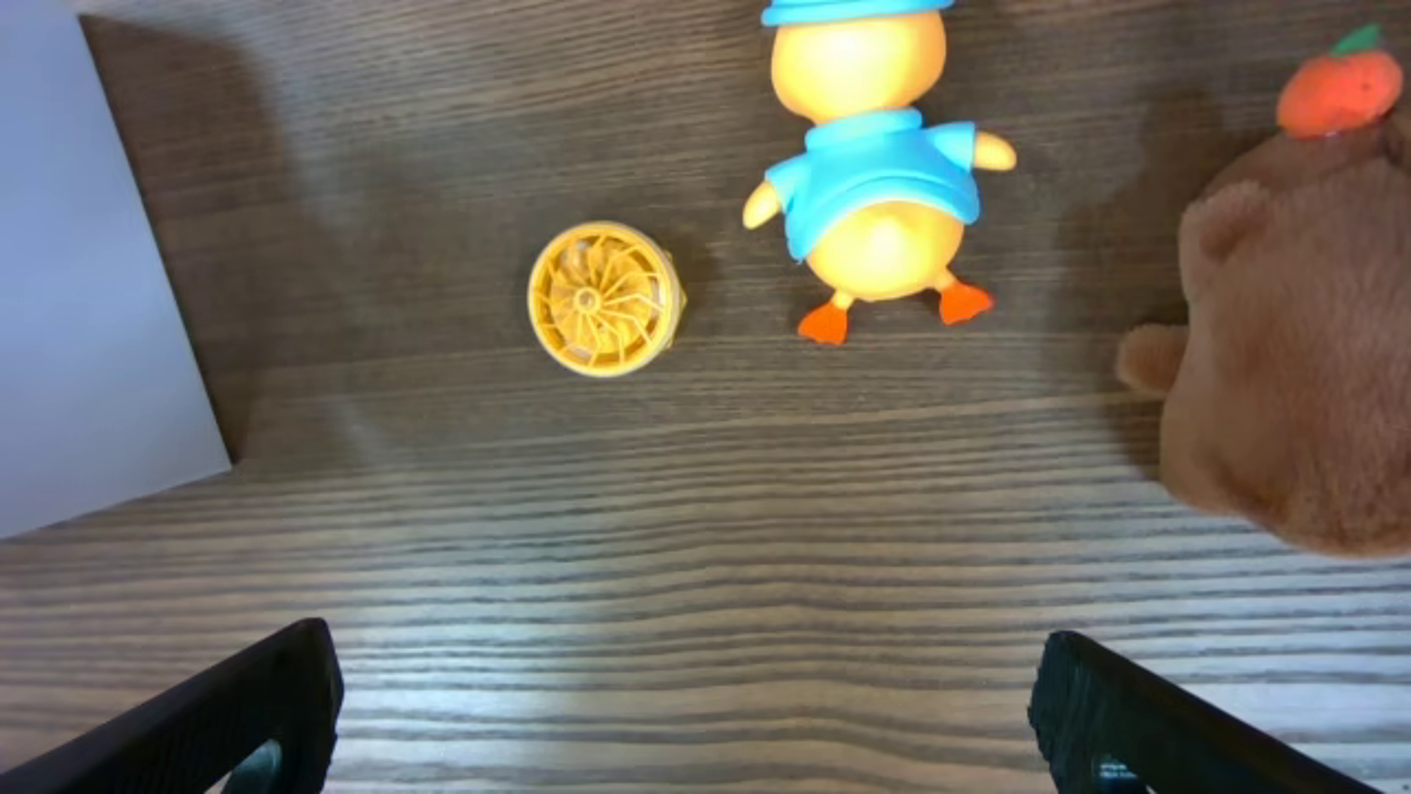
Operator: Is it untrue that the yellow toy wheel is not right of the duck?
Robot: No.
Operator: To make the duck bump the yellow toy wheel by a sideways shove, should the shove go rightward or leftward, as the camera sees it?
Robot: Leftward.
